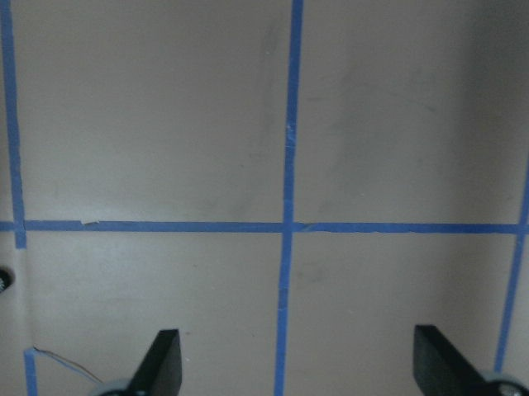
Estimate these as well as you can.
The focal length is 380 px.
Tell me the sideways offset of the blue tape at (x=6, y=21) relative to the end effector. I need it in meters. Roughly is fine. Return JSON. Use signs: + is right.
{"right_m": -0.23}
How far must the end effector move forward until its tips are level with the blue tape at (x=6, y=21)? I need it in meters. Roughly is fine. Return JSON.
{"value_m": 0.17}
